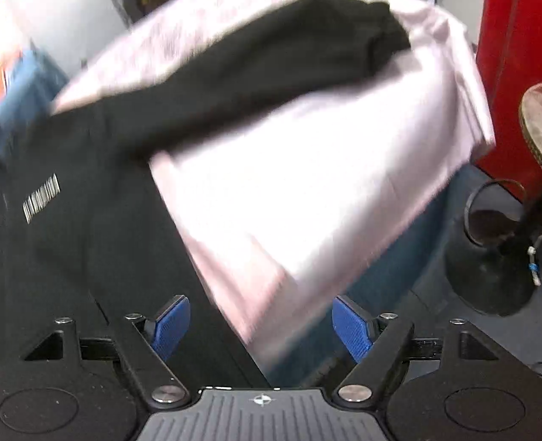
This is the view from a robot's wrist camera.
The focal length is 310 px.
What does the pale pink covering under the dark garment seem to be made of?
Soft fabric.

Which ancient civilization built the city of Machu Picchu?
The Inca civilization built Machu Picchu.

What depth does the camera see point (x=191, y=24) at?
Looks like 50 cm.

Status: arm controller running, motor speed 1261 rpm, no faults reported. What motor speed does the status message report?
1261 rpm.

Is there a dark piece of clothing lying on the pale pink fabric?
Yes, a dark garment is lying on the pale pink fabric.

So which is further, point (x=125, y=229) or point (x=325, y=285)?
Point (x=125, y=229), it's more distant.

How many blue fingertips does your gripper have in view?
Two blue fingertips.

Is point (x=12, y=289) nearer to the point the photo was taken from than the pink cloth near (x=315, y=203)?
No.

